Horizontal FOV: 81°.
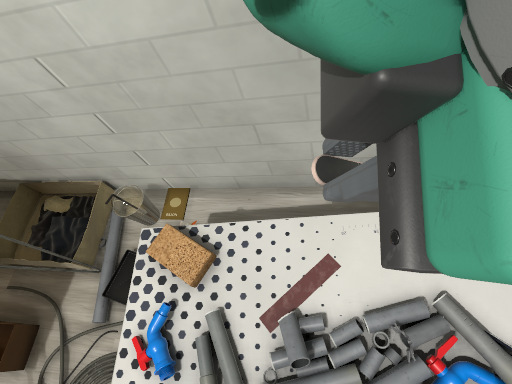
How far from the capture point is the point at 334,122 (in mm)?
86

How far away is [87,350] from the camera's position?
78.6 cm

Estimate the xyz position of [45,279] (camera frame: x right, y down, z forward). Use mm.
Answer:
(-637, 265, 913)

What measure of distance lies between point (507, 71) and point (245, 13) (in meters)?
0.414

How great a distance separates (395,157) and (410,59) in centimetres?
3.5

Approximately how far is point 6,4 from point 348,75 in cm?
56.5

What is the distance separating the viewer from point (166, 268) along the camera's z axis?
536 millimetres

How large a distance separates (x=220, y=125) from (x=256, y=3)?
1.883 feet

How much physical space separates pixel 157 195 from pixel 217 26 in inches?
25.06

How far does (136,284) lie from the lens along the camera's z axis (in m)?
0.536

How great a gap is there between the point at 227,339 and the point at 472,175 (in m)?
0.452

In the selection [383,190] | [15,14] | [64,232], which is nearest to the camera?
[383,190]

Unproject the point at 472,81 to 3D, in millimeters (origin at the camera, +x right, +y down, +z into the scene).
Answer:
(46, -24, 64)

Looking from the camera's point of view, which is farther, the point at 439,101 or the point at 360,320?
the point at 360,320

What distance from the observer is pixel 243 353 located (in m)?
0.447

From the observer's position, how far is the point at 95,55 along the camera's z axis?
1.619 feet

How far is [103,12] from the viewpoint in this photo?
0.422 metres

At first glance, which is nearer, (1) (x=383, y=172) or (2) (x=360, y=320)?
(1) (x=383, y=172)

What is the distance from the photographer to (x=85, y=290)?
0.864 metres

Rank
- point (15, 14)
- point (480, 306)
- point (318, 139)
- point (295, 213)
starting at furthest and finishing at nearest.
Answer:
1. point (295, 213)
2. point (318, 139)
3. point (15, 14)
4. point (480, 306)

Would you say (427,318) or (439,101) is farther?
(427,318)

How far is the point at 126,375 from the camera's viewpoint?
0.472m

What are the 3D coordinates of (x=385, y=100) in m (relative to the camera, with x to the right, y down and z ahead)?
(0.030, -0.021, 0.070)
